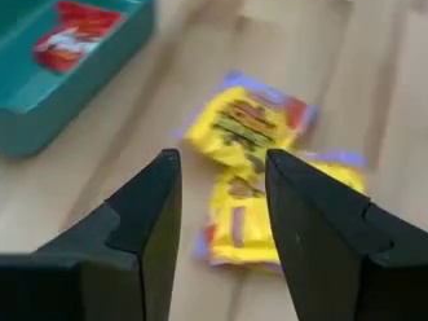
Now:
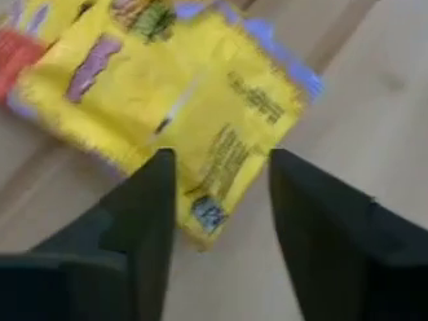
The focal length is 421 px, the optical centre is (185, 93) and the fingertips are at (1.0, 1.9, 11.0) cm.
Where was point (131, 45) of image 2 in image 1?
[248, 204]
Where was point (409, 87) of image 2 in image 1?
out of view
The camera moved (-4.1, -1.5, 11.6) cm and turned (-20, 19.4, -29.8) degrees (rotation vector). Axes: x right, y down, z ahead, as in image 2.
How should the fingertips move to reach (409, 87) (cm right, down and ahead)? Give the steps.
Match in image 1: out of view, so can't triangulate
Estimated depth ≈ 20.5 cm
Right of the camera = (x − centre x) × depth ÷ focal length = (409 − 185) × 20.5 ÷ 421 = 10.9 cm
Down from the camera = (y − centre y) × depth ÷ focal length = (87 − 93) × 20.5 ÷ 421 = -0.3 cm
From the fingertips = (right, down, depth) − fingertips = (10.9, -0.3, 20.5) − (1.0, 1.9, 11.0) = (9.9, -2.2, 9.5) cm
Would the fingertips close on that exact spot? no
